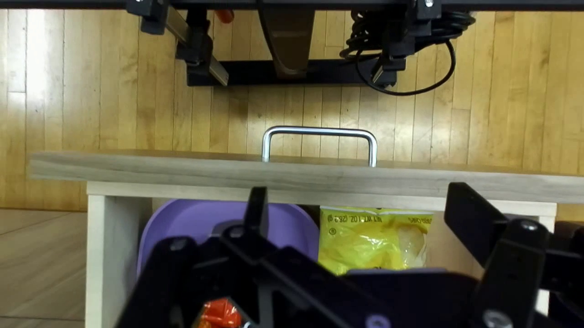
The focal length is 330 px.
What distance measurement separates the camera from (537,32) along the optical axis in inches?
38.65

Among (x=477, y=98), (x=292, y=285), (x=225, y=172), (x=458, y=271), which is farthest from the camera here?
(x=477, y=98)

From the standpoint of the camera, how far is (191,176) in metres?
0.25

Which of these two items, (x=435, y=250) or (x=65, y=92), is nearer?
(x=435, y=250)

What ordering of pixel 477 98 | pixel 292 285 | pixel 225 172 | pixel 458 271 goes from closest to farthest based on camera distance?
1. pixel 292 285
2. pixel 225 172
3. pixel 458 271
4. pixel 477 98

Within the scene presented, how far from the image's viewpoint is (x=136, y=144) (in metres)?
1.03

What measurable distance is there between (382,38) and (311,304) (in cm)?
30.8

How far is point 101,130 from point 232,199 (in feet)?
3.15

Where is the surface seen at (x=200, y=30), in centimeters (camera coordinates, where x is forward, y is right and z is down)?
(31.7, -8.8, -12.7)

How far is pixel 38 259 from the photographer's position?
59.1 centimetres

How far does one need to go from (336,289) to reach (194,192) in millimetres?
190

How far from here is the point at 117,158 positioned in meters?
0.24

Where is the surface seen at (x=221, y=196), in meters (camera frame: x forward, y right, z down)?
(0.251, -0.055, 0.024)

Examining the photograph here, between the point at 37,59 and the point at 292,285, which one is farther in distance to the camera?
the point at 37,59

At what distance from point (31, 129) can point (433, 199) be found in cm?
120.2

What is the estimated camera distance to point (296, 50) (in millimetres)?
649

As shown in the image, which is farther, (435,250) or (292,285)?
(435,250)

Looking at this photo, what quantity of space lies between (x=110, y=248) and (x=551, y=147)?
3.819ft

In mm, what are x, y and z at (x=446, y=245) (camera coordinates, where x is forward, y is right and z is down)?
(356, 162, 87)

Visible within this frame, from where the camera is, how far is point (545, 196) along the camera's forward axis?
0.26 meters

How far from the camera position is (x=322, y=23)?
39.54 inches

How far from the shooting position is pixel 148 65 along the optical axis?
1.03 metres

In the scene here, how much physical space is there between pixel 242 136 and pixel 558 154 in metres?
0.94
